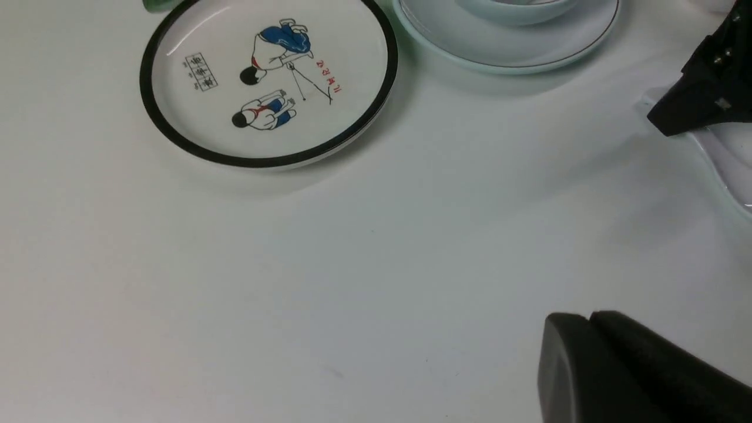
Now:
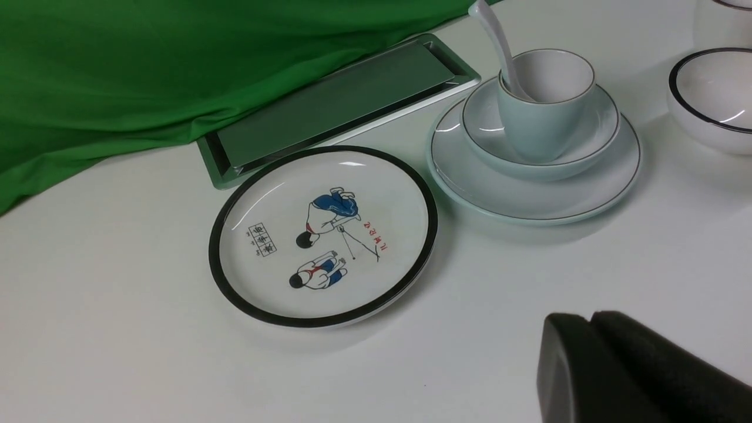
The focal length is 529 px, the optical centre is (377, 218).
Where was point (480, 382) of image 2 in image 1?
[429, 229]
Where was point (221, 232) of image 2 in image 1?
[153, 60]
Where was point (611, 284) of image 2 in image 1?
[572, 138]
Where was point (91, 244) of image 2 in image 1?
[4, 68]
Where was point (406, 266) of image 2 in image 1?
[360, 110]
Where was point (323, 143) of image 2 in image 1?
out of view
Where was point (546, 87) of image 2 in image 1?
out of view
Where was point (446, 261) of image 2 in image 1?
[404, 107]
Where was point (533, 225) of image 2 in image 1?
[499, 73]
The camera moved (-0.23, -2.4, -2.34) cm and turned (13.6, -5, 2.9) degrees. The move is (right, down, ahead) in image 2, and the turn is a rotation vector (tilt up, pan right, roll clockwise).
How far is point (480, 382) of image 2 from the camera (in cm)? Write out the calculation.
In image 1: (429, 229)
Lens distortion: small
Without the rotation = (429, 229) rotated by (-13.6, 5, -2.9) degrees = (483, 355)
Disparity in y = 355 − 382 = -27 px
Pixels from centre = 355 − 218 = 137 px
Depth = (focal length × move down − pixels from centre × move ahead) ÷ disparity = (529 × (-2.4) − 137 × (-2.34)) ÷ (-27) = (-1269.6 − (-320.58)) ÷ (-27) = -949.02 ÷ (-27) = 35.1 cm
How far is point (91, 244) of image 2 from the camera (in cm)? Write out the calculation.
In image 1: (4, 68)
Lens distortion: small
Without the rotation = (4, 68) rotated by (-13.6, 5, -2.9) degrees = (76, 218)
Disparity in y = 218 − 244 = -26 px
Pixels from centre = 218 − 218 = 0 px
Depth = (focal length × move down − pixels from centre × move ahead) ÷ disparity = (529 × (-2.4) − 0 × (-2.34)) ÷ (-26) = (-1269.6 − 0) ÷ (-26) = -1269.6 ÷ (-26) = 48.8 cm
